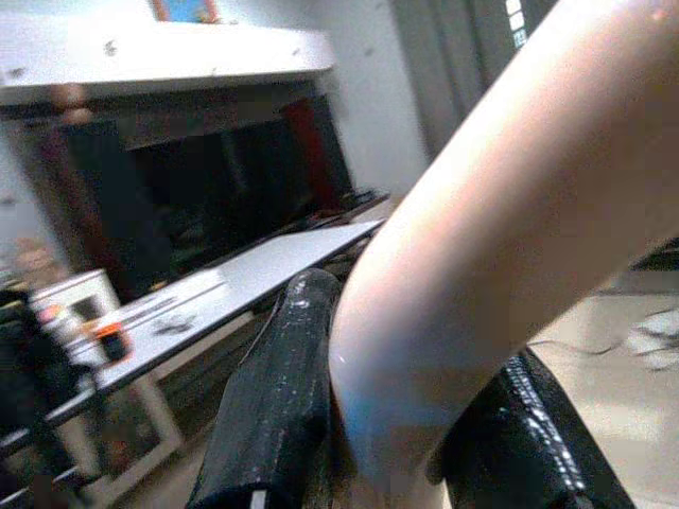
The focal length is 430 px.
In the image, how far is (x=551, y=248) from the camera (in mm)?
63

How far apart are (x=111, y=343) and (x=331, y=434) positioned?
3.687ft

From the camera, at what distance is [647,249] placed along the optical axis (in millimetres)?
66

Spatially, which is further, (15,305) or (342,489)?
(15,305)

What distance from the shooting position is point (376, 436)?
0.202 ft

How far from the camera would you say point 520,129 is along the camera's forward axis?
0.062 meters

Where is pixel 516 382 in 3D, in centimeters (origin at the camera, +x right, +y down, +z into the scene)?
(2.6, 2.0, 6.3)

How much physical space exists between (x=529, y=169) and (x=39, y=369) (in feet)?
3.340

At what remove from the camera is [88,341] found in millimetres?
988

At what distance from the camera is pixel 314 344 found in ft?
0.214

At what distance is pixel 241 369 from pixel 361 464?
0.023 metres

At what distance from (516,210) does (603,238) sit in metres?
0.013

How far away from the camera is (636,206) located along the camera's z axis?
0.058 metres

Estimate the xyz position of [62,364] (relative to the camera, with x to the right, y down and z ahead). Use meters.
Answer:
(-0.573, 0.237, 0.886)

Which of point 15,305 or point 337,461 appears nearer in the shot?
point 337,461

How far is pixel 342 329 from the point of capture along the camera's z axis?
0.063 meters

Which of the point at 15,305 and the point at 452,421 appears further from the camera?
the point at 15,305

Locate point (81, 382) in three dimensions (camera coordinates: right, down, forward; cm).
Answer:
(-54.5, 28.0, 90.5)

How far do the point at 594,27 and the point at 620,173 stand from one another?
0.020m

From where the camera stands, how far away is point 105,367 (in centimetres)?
100.8

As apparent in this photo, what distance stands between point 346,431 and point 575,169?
0.160ft
